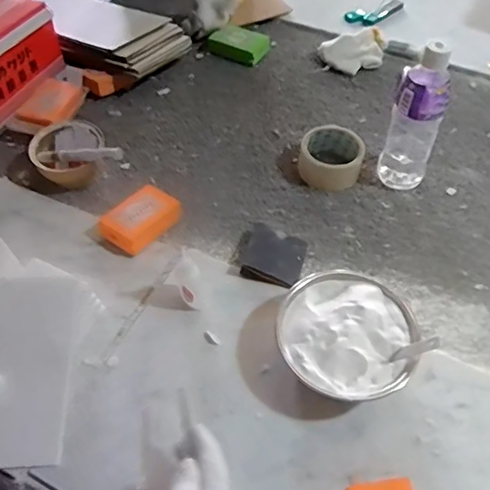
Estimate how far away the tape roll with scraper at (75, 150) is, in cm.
72.1
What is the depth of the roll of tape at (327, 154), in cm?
75.4
